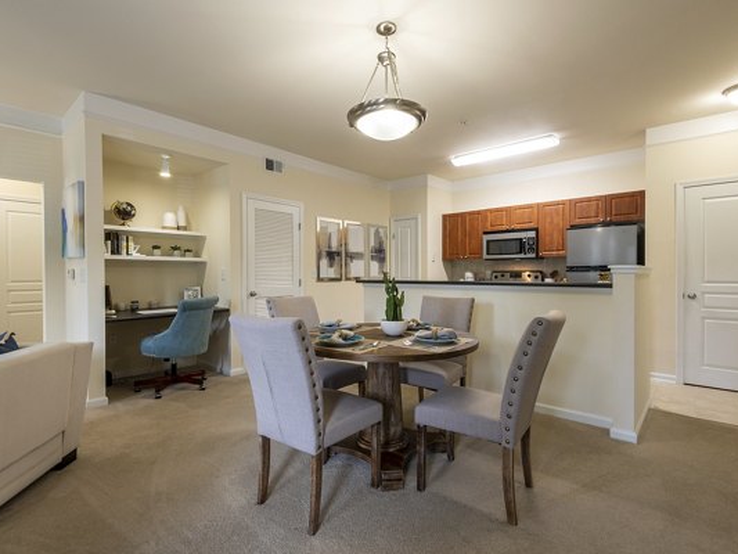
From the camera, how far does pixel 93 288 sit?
3350 mm

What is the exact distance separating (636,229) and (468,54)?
296cm

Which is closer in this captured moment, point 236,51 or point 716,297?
point 236,51

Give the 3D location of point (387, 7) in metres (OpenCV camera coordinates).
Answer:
(0.10, -1.53, 2.20)

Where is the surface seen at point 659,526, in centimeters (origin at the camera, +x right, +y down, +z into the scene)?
(131, 112, 173)

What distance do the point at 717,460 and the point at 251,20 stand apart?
3.86 meters

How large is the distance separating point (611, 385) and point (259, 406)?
2456 millimetres

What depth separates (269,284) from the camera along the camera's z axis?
15.3ft

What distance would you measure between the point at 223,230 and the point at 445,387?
3.15 m

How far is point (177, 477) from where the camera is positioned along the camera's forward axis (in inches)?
85.9

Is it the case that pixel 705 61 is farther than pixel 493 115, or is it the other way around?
pixel 493 115

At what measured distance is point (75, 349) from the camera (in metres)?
2.26

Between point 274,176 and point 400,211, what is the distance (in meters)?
2.29

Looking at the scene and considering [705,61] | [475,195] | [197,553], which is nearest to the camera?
[197,553]

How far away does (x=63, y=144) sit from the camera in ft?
12.6

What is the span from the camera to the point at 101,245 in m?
3.40

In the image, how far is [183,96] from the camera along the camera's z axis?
3299 mm

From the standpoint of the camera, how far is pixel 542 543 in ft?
5.33

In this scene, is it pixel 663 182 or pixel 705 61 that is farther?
pixel 663 182

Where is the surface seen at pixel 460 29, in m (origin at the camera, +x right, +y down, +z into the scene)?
(0.57, -1.54, 2.41)

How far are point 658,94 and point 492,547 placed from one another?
12.2 ft

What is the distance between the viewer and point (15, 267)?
179 inches

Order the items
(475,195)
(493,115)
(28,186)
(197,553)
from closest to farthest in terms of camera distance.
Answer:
(197,553) → (493,115) → (28,186) → (475,195)
